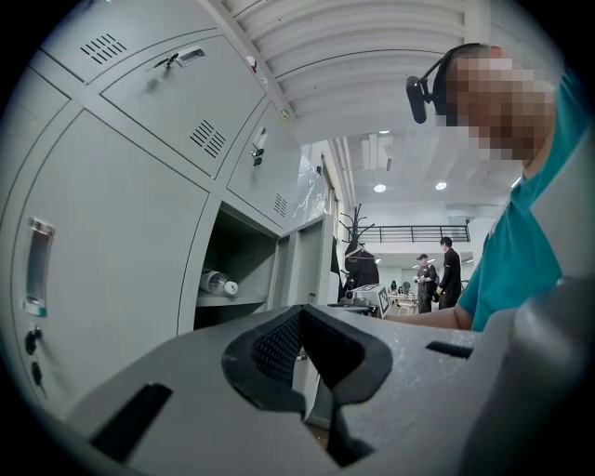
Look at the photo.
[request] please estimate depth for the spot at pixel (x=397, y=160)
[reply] I'd say 372.7 cm.
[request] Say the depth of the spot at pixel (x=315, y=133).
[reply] Around 130.0 cm.
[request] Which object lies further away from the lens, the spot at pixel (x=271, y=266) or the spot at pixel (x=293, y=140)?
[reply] Farther: the spot at pixel (x=293, y=140)
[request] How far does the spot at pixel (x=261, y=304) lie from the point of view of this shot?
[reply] Its depth is about 44.6 cm.
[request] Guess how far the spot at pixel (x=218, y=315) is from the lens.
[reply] About 52.6 cm from the camera.
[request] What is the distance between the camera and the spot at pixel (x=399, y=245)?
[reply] 479.4 cm.
